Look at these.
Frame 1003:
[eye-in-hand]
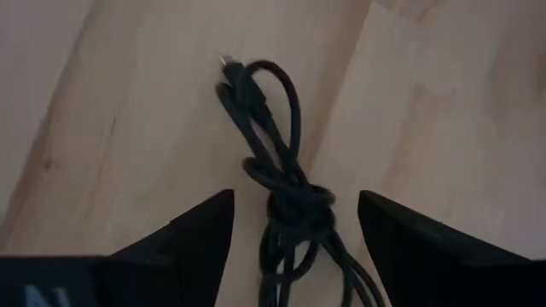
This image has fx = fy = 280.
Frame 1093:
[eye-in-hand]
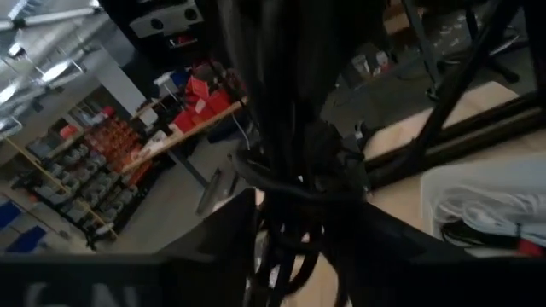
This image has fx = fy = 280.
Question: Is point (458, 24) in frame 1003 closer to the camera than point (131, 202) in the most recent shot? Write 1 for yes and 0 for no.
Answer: 1

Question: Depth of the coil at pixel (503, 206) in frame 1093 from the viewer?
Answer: 353 millimetres

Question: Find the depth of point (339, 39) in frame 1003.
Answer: 175 millimetres

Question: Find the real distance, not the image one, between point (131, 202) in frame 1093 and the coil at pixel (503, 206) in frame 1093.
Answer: 4551 millimetres

